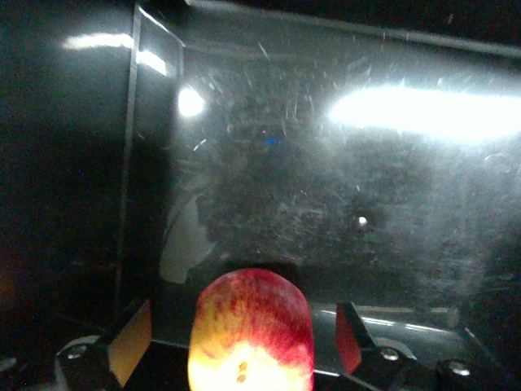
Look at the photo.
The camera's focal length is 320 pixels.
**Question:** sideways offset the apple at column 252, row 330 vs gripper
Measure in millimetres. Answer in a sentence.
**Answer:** To line the gripper up with the apple at column 252, row 330, it needs to move 6mm to the right.

